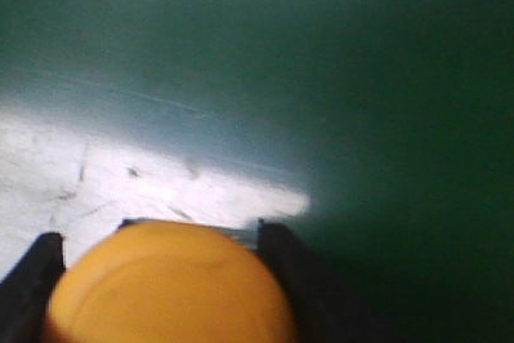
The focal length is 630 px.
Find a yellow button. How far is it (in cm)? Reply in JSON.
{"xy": [170, 329], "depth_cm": 8.6}
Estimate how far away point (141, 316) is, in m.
0.087
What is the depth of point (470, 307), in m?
0.193
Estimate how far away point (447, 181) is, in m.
0.202
